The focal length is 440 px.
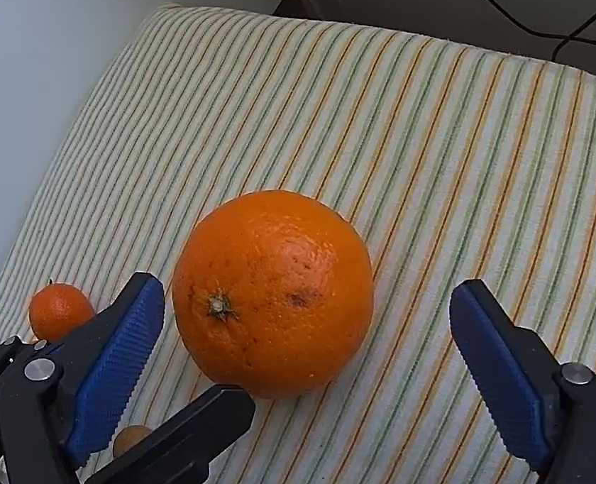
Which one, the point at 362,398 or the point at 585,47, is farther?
the point at 585,47

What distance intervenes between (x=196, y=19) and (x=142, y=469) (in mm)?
260

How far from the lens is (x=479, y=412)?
5.34 inches

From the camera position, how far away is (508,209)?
0.484 feet

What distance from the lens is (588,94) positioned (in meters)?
0.140

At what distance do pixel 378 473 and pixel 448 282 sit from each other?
7.6cm

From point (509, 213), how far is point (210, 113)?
0.160 metres

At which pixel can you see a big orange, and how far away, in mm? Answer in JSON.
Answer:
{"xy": [274, 294], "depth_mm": 128}

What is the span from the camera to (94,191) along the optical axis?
0.836ft

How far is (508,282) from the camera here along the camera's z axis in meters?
0.142

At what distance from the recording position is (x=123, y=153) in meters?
0.251

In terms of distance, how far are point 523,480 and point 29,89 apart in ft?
1.145

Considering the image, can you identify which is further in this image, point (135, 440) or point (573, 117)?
point (135, 440)

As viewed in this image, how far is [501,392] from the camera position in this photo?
0.081 m

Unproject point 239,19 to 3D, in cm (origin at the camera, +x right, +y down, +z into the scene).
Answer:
(-3.6, -13.3, 23.9)

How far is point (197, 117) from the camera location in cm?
23.0

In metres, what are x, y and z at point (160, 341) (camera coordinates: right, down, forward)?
(-0.066, 0.050, 0.201)

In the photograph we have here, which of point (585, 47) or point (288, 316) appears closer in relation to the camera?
point (288, 316)
